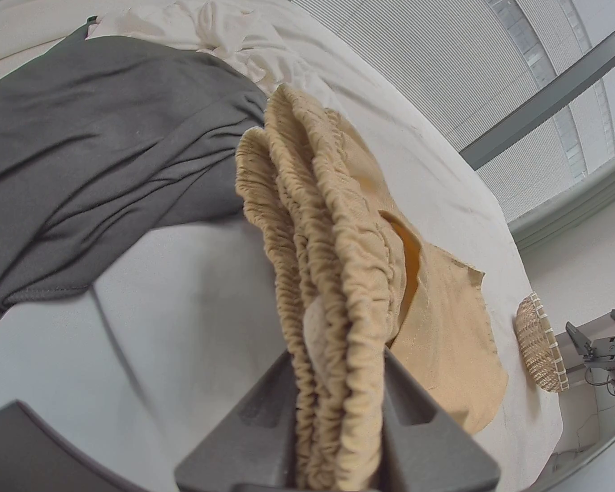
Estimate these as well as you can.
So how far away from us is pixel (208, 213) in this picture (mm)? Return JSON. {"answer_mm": 137}
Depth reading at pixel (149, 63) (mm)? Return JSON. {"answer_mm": 121}
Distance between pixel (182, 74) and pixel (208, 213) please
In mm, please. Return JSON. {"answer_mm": 114}
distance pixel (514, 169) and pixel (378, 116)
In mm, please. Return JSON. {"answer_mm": 1424}
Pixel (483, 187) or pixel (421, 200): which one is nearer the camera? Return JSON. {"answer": "pixel (421, 200)"}
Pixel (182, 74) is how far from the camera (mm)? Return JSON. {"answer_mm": 137}
